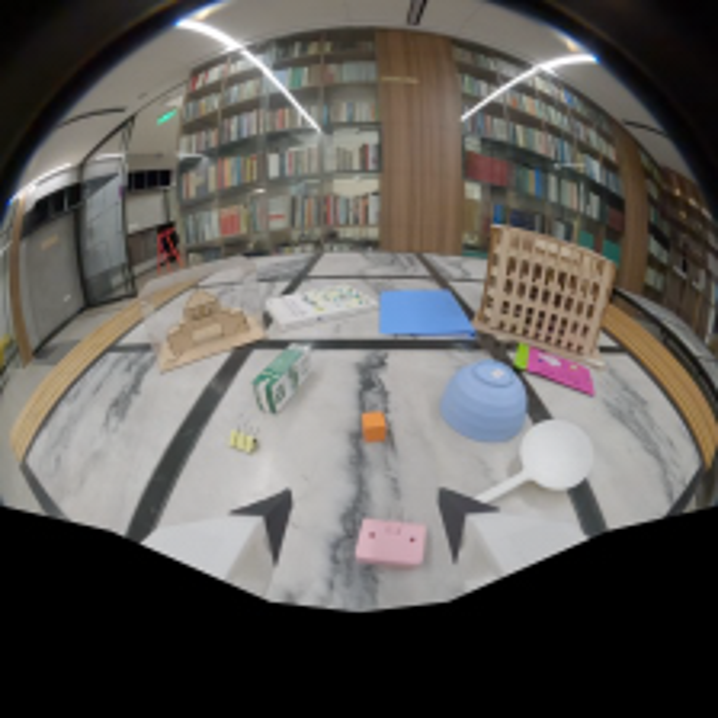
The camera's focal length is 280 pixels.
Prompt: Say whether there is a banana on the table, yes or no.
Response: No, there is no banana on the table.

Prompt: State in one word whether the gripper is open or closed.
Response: Open

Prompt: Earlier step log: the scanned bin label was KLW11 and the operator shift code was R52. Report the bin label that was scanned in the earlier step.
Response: The scanned bin label was KLW11.

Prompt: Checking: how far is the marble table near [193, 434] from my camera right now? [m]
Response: 0.371 m

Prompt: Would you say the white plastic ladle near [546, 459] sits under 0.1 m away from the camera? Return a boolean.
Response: false

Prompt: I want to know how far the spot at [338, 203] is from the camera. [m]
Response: 2.032 m

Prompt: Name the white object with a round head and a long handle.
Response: It is a white ladle.

